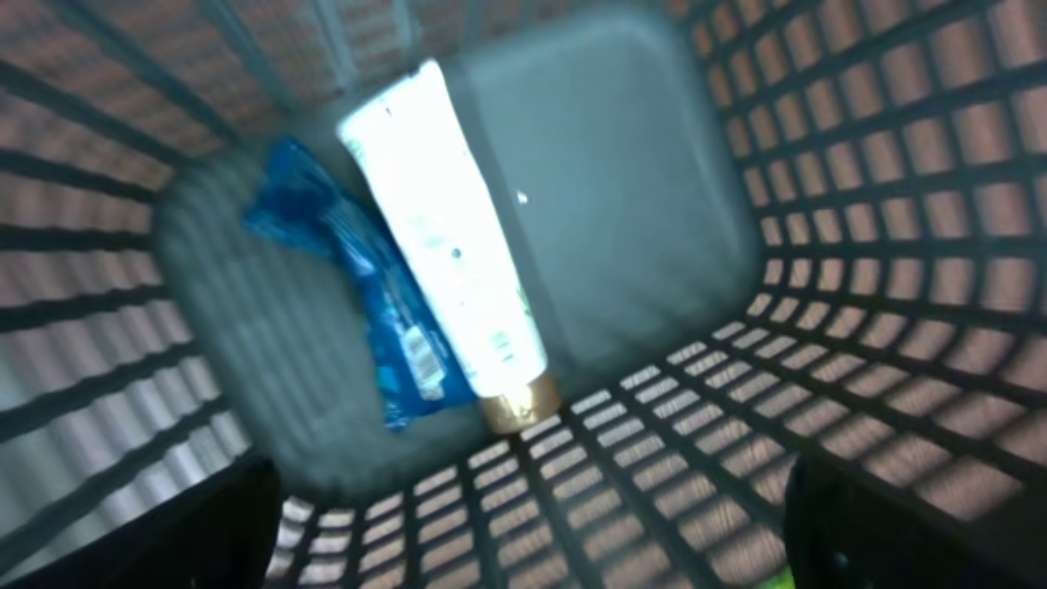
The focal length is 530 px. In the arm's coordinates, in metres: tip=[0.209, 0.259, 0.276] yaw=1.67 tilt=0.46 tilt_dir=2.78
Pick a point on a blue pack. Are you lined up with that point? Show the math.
Blue pack: pixel (306, 213)
Where the gripper would land: (441, 336)
Error right in the picture ~ -0.073 m
Error up in the picture ~ 0.068 m
Picture right, in the arm's axes = (cos(yaw), sin(yaw)) = (cos(1.67), sin(1.67)) = (-0.099, 0.995)
Picture up, in the arm's axes = (-sin(yaw), cos(yaw)) = (-0.995, -0.099)
Move = error right * picture right + error up * picture up = -0.073 * (-0.099, 0.995) + 0.068 * (-0.995, -0.099) = (-0.060, -0.079) m
Goal = tip + move = (0.209, 0.259) + (-0.060, -0.079) = (0.149, 0.180) m
Distance to move = sqrt((-0.060)**2 + (-0.079)**2) = 0.099 m
Lined up (within 0.02 m)? 0.099 >= 0.02, so no
